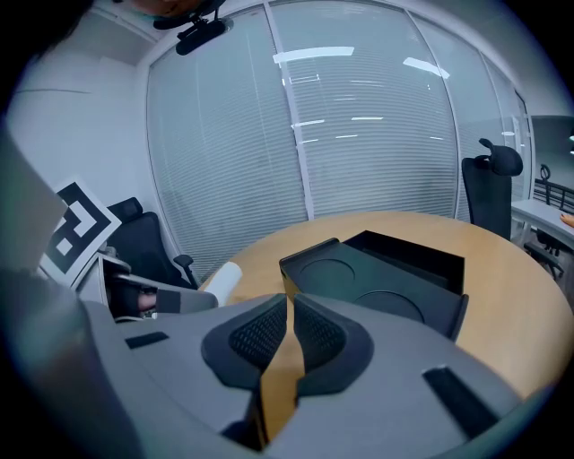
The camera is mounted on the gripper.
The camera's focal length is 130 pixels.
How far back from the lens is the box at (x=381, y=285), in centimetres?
15 cm.
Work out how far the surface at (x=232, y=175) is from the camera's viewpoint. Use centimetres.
69 cm.
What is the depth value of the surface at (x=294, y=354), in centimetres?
15 cm.
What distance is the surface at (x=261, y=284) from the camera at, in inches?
11 in.
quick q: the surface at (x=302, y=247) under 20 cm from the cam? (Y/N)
N.
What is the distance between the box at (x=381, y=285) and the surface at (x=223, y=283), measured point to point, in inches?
8 in.
